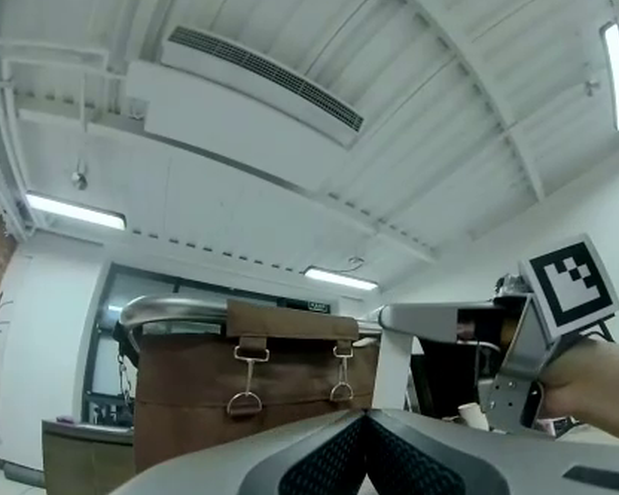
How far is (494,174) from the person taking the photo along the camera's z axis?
208.3 centimetres

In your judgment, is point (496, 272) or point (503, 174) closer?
point (503, 174)

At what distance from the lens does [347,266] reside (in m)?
3.57

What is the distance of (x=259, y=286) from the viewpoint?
140.00 inches

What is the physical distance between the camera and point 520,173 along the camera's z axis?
198.5 cm

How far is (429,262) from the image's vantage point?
10.731 ft

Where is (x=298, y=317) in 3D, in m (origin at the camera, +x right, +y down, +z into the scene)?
(-0.014, 0.073, 0.232)

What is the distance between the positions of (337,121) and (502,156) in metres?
1.91

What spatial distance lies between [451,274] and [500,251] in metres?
0.80

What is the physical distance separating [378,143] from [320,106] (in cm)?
83.1

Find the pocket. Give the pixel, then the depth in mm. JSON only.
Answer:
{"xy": [252, 385], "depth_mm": 190}

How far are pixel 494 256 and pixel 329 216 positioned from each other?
2.31 meters

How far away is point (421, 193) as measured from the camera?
2.47 m

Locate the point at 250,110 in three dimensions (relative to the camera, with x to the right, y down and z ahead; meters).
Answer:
(-0.405, -0.887, 1.438)

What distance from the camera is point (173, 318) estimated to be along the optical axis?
19.0cm

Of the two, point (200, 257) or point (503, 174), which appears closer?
point (503, 174)

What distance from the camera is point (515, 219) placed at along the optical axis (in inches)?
93.17

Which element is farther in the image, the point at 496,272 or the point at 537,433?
the point at 496,272
